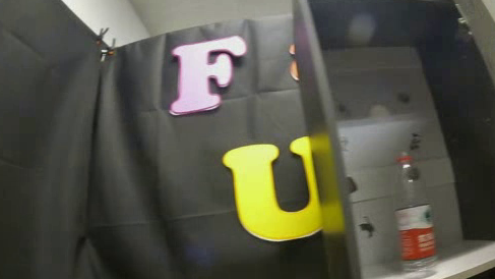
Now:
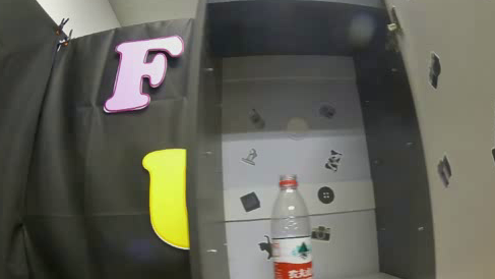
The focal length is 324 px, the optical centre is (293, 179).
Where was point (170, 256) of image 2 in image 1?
[263, 250]
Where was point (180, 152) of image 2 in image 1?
[264, 147]
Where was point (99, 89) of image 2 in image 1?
[161, 93]
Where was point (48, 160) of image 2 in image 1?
[113, 167]
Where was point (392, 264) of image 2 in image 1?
[475, 230]
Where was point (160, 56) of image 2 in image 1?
[223, 57]
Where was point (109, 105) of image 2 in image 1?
[176, 108]
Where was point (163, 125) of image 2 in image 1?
[238, 123]
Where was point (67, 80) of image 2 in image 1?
[121, 88]
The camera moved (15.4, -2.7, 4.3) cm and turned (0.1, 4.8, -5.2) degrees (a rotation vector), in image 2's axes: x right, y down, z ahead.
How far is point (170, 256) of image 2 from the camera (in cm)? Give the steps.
In image 1: (263, 250)
Lens distortion: too large to triangulate
Depth ~ 81.4 cm
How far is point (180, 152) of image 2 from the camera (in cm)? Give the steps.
In image 1: (264, 147)
Lens distortion: too large to triangulate
Depth ~ 89.5 cm
